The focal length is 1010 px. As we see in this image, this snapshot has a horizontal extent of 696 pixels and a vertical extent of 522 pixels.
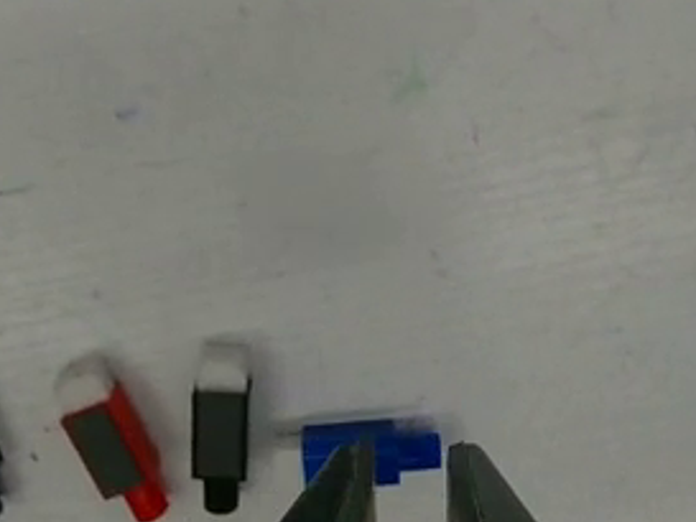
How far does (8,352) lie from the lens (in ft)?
0.783

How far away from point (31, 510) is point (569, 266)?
0.474ft

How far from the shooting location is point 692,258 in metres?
0.230

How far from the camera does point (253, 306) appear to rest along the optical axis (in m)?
0.235

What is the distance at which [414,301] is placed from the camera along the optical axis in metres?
0.234

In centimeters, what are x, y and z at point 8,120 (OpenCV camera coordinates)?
(-7.3, -3.0, 22.2)

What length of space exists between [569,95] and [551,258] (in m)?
0.038

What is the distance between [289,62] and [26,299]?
0.267 feet

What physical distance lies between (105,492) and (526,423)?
0.333 ft

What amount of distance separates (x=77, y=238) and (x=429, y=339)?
8.4 cm

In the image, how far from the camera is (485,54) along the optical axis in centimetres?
21.7

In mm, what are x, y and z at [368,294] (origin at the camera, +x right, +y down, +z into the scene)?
(5, 8, 233)

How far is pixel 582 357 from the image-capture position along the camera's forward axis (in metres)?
0.238

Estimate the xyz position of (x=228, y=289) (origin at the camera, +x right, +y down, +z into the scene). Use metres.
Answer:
(-0.027, 0.007, 0.234)

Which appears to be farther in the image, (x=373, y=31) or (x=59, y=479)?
(x=59, y=479)

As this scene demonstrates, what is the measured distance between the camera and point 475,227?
22.9 centimetres

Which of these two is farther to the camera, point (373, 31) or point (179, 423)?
point (179, 423)

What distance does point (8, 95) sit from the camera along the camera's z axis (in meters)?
0.221

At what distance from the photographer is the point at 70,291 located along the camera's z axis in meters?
0.234

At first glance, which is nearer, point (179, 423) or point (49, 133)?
point (49, 133)

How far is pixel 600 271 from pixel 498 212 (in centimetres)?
2.8
